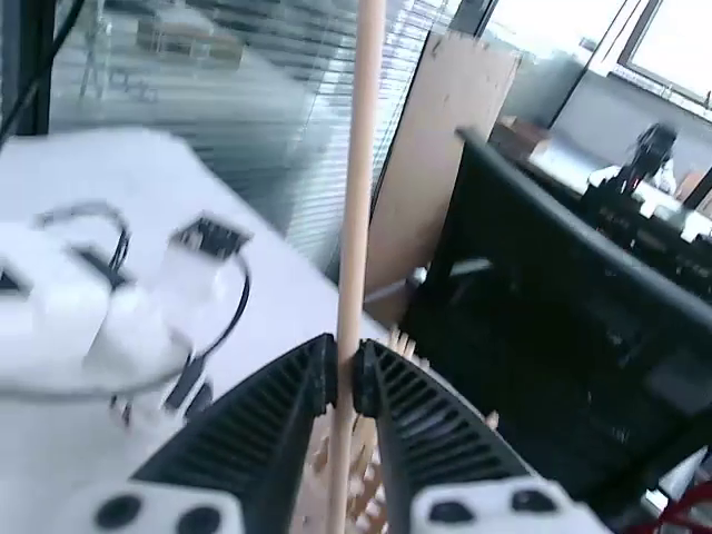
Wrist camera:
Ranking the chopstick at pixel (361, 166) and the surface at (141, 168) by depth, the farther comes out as the surface at (141, 168).
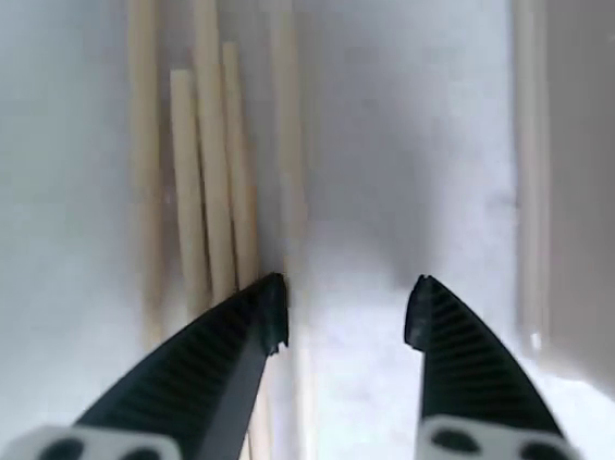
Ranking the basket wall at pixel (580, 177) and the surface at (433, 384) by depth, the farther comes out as the basket wall at pixel (580, 177).
